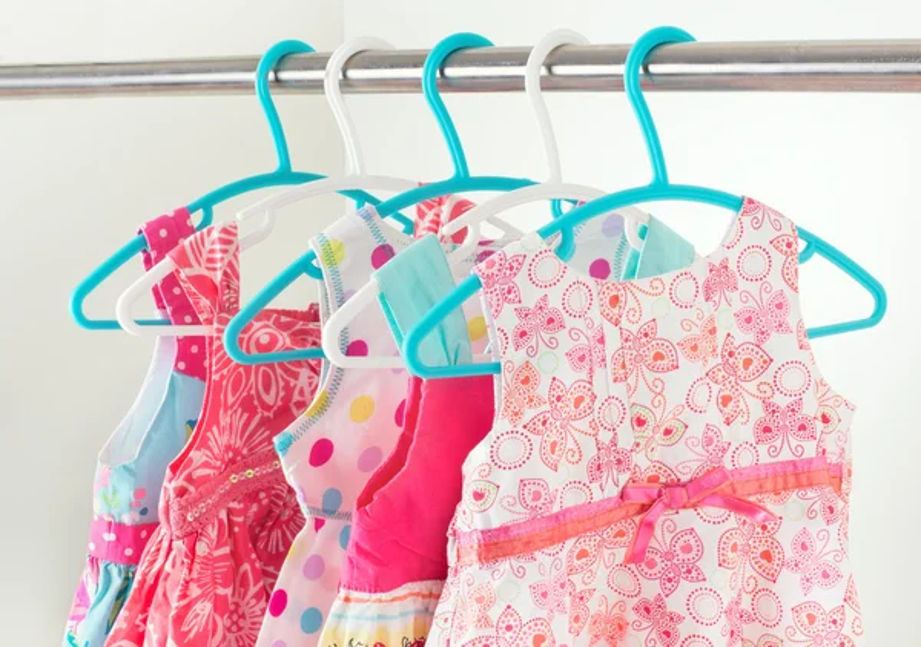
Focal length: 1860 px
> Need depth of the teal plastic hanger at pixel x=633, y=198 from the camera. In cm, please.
about 105.1 cm
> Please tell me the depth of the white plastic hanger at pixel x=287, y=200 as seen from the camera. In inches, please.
about 46.2 in
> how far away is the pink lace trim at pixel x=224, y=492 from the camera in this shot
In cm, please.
about 117.3 cm
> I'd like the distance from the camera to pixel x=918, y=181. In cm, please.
about 148.0 cm
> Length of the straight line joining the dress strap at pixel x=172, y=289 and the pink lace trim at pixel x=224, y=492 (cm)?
about 13.9 cm
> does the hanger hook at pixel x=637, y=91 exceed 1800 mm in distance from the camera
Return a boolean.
false
